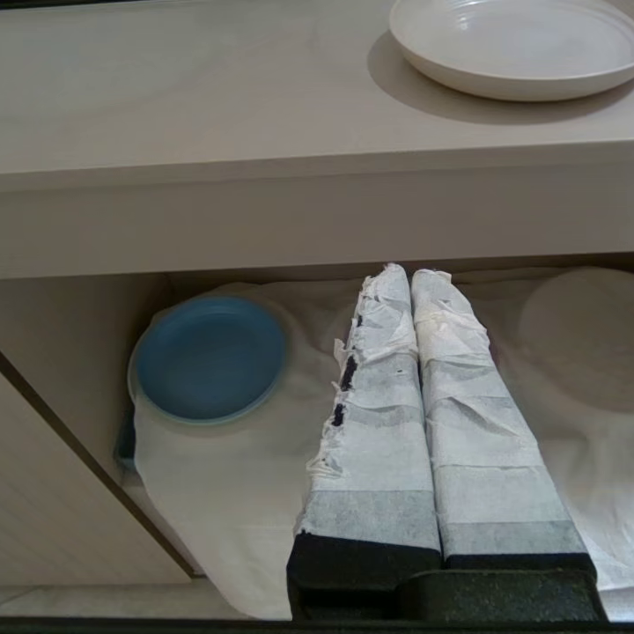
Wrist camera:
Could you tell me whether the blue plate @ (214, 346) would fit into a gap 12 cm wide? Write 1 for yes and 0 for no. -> 0
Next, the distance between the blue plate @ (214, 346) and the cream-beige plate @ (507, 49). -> 54.5 cm
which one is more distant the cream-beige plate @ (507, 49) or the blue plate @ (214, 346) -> the blue plate
